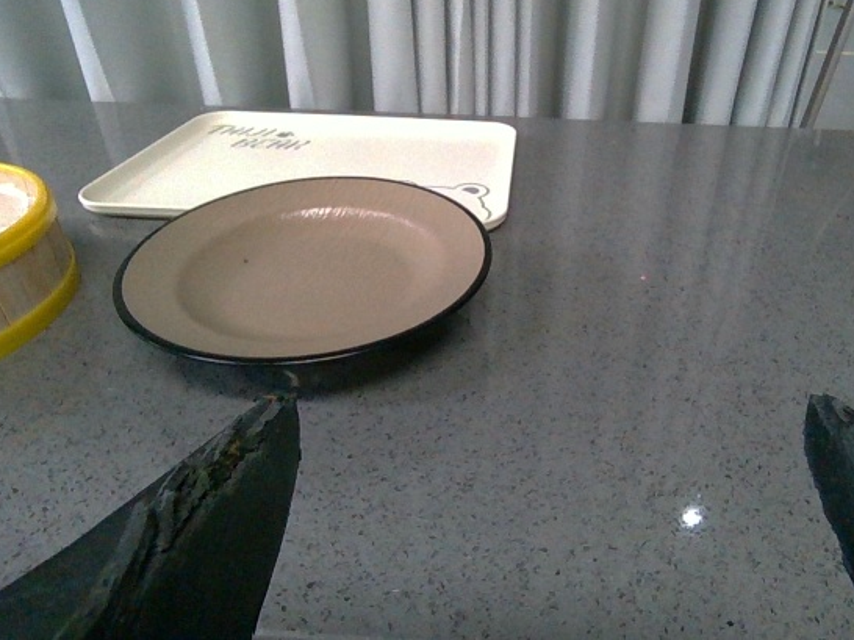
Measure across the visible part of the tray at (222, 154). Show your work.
Real size ≈ 37.7 cm
Opposite edges: (123, 161), (510, 175)
Apparent size = √((510 - 123)² + (175 - 161)²) = 387 px
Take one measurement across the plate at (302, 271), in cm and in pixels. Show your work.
Real size ≈ 21.7 cm
Opposite edges: (114, 294), (489, 247)
Apparent size = √((489 - 114)² + (294 - 247)²) = 378 px
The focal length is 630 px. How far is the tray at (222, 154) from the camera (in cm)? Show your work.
Depth = focal length · real size / apparent size = 630 · 37.7 / 387 = 61.4 cm
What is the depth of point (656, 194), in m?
0.599
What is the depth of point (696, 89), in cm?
80.6
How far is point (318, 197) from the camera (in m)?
0.470
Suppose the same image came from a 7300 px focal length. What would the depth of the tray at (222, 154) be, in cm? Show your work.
Depth = focal length · real size / apparent size = 7300 · 37.7 / 387 = 711.1 cm
